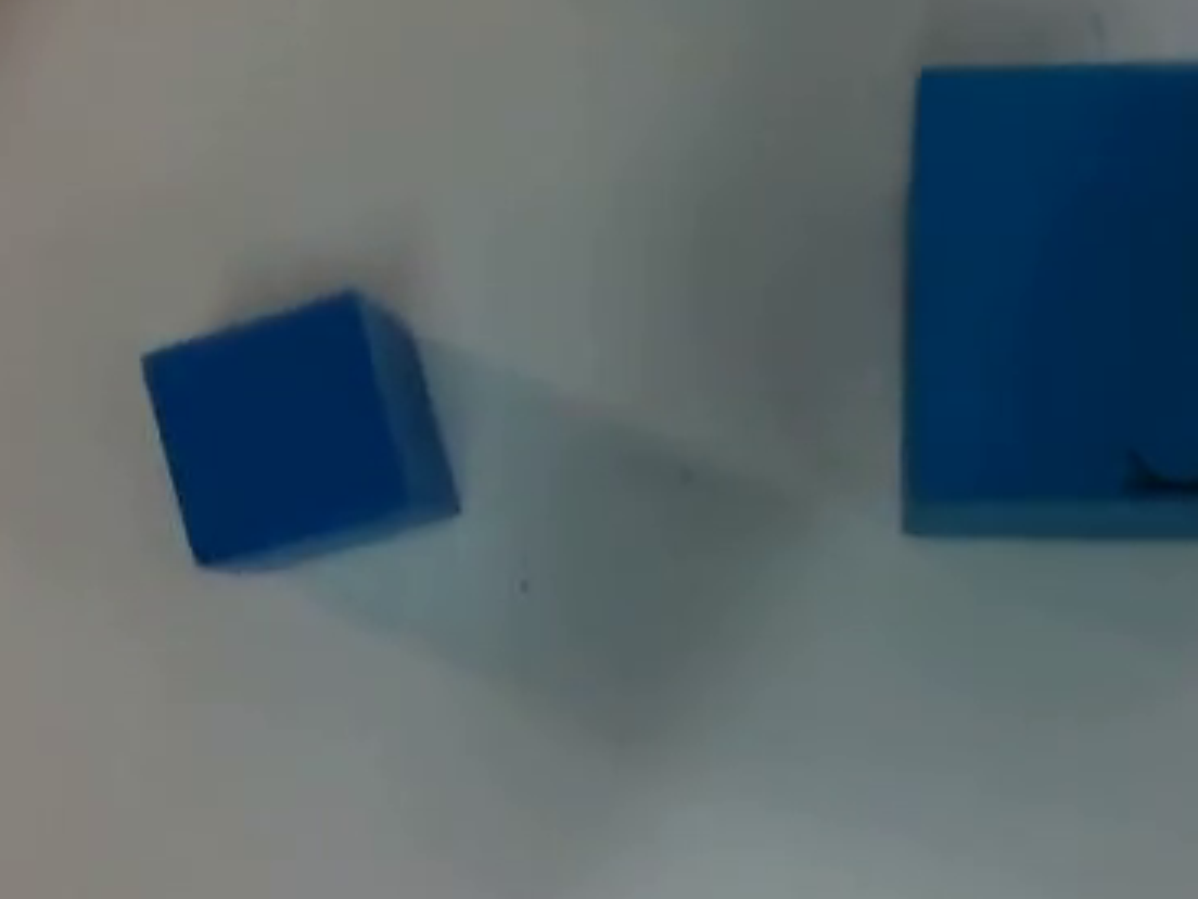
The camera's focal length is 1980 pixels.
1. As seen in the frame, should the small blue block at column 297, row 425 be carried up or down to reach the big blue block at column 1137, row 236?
Up
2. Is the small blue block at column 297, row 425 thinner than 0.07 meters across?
Yes
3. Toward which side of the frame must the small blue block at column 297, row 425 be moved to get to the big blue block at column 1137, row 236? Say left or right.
Right
